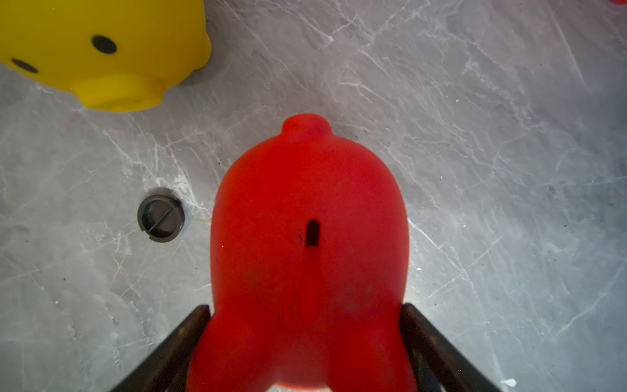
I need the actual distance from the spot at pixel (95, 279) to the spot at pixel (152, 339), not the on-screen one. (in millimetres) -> Around 68 millimetres
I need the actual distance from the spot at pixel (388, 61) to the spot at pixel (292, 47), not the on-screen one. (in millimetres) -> Around 69 millimetres
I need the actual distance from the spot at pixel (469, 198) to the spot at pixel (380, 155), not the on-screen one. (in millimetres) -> Around 76 millimetres
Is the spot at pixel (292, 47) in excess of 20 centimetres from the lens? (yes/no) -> No
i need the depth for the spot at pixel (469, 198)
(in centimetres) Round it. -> Around 17 centimetres
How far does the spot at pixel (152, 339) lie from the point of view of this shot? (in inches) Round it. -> Around 8 inches
